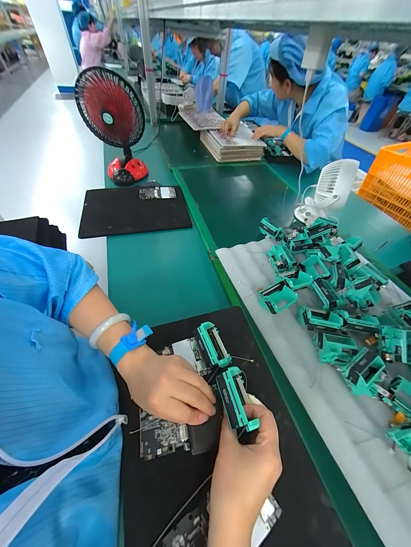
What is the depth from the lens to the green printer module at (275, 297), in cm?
44.8
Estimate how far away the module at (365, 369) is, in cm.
35.2
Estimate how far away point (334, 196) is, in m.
0.560
